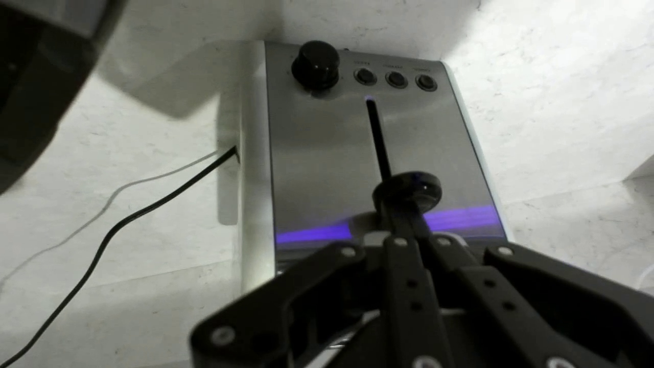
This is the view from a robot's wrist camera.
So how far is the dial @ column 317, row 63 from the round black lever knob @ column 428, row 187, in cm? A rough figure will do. ~10 centimeters
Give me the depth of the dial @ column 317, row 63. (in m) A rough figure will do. ~0.22 meters
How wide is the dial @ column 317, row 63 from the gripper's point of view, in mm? ~28 millimeters
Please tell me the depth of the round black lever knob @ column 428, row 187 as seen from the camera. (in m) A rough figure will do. ~0.16 meters
